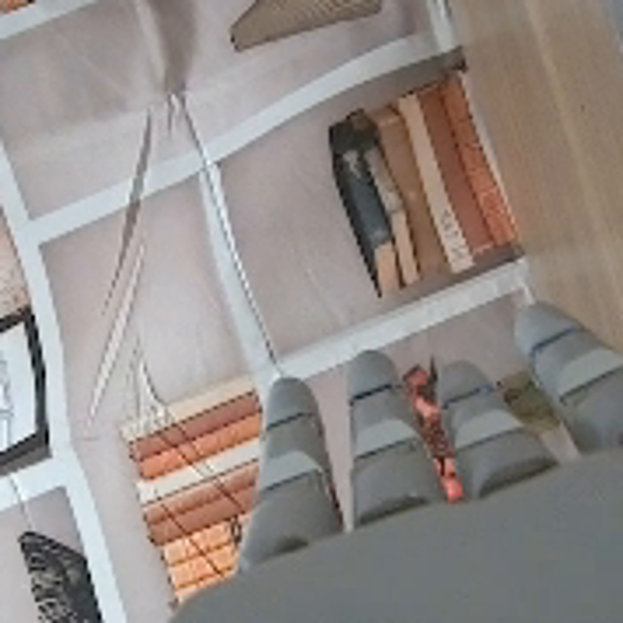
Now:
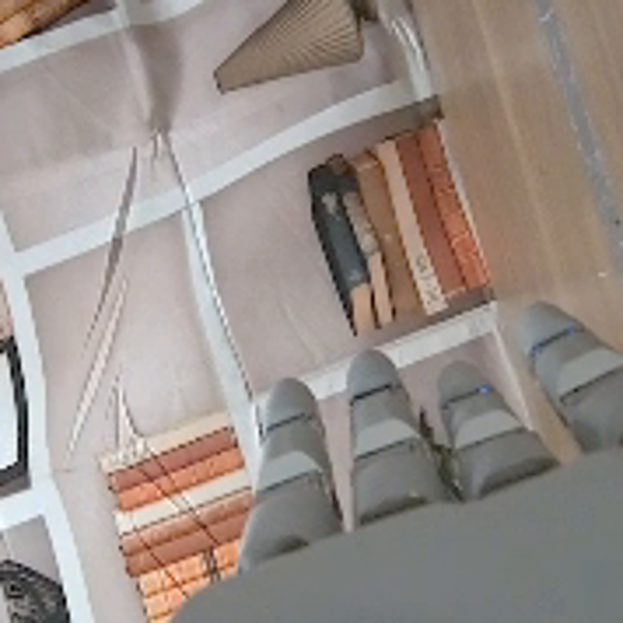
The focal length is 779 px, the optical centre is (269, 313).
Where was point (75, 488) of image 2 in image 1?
[96, 457]
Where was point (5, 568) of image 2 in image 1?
[27, 540]
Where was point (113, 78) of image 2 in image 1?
[125, 39]
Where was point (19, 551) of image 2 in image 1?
[40, 522]
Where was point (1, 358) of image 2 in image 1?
[18, 328]
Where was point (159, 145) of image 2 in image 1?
[173, 106]
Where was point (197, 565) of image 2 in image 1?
[222, 532]
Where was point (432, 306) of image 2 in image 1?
[458, 264]
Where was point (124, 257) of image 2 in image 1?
[141, 221]
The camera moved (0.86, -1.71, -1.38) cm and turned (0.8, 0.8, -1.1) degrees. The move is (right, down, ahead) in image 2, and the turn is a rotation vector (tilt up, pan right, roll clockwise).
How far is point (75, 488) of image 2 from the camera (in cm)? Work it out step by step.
In image 1: (96, 457)
Lens distortion: small, but non-square pixels can throw off triangulation
Depth by eye ≈ 57.7 cm
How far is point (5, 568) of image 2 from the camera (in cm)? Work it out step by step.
In image 1: (27, 540)
Lens distortion: small, but non-square pixels can throw off triangulation
Depth by eye ≈ 58.2 cm
